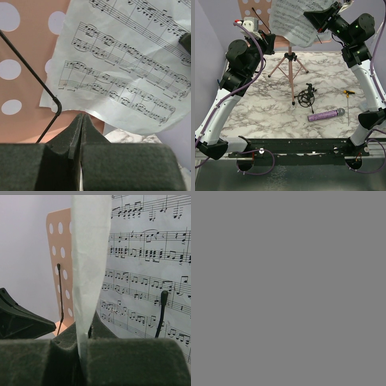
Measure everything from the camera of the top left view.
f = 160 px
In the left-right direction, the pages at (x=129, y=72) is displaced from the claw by 55 mm to the right.
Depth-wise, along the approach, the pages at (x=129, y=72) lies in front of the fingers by 67 mm.
